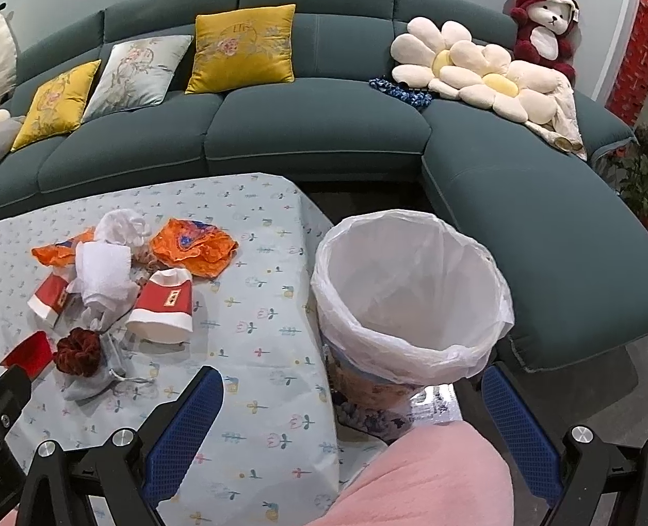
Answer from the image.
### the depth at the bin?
The depth is 555 millimetres.

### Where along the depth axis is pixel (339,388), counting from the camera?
About 488 millimetres.

